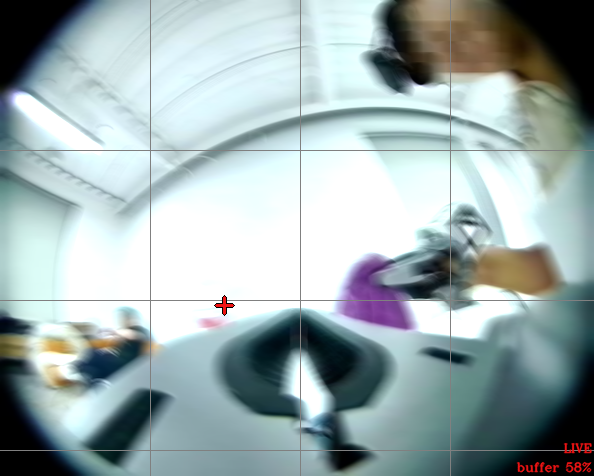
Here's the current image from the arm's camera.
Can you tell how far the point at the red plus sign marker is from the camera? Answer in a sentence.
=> It's 69.2cm away.
